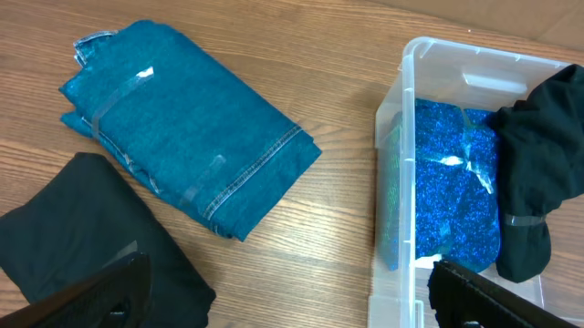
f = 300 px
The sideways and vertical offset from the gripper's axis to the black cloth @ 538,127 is 29.3 centimetres right and 4.1 centimetres down.
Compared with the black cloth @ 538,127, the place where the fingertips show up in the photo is lower.
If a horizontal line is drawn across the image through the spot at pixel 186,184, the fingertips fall below it.
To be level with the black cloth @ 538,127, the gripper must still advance 26.5 centimetres.
